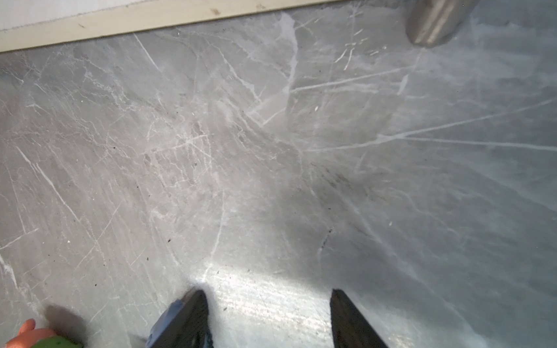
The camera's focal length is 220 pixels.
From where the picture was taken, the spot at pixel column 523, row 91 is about 11.6 cm away.
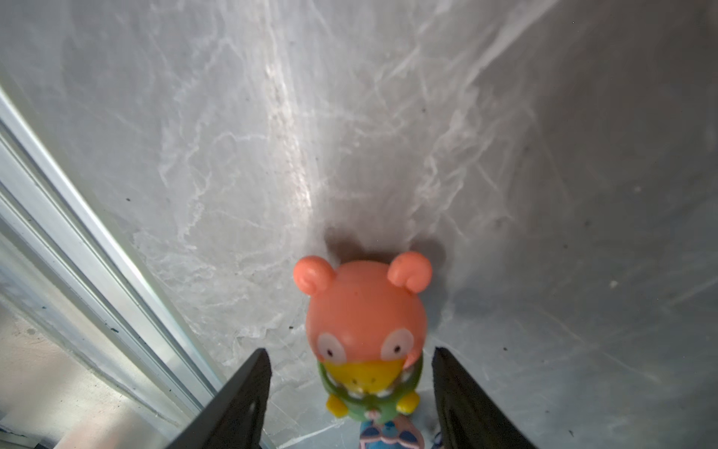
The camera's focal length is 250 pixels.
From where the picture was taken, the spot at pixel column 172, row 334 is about 16.5 cm away.
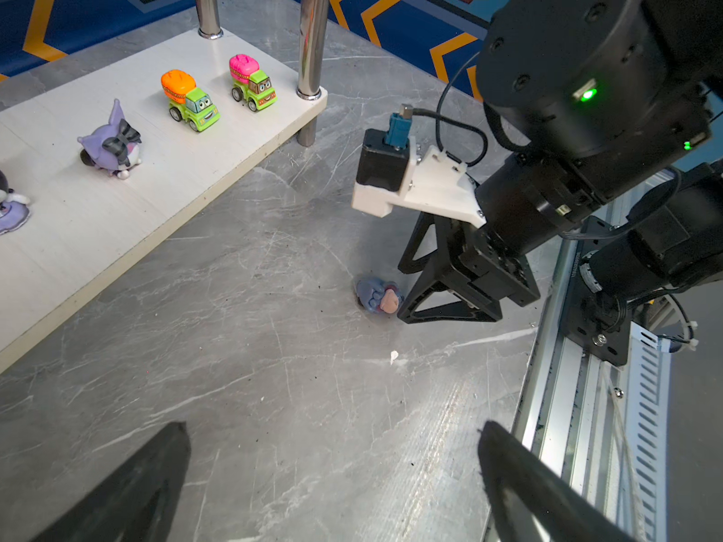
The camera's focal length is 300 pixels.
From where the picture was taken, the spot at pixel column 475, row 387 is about 30.9 cm away.
